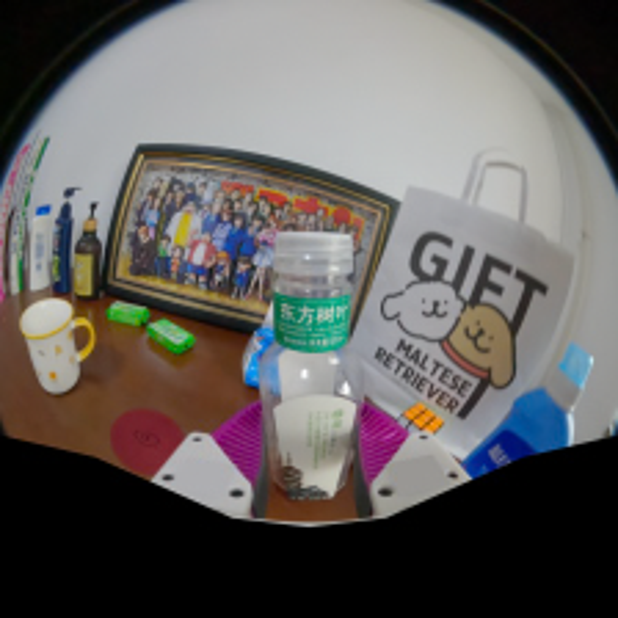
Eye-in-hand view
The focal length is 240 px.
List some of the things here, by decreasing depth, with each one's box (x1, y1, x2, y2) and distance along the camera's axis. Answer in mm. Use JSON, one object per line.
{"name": "framed group photo", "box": [102, 143, 397, 331], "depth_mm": 408}
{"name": "green small packet", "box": [108, 301, 149, 326], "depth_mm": 334}
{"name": "green small packet", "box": [146, 320, 196, 353], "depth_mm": 331}
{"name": "blue plastic packet", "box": [243, 326, 273, 389], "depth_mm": 310}
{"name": "white gift bag", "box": [350, 154, 574, 458], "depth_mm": 272}
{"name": "red round coaster", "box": [110, 408, 185, 477], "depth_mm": 171}

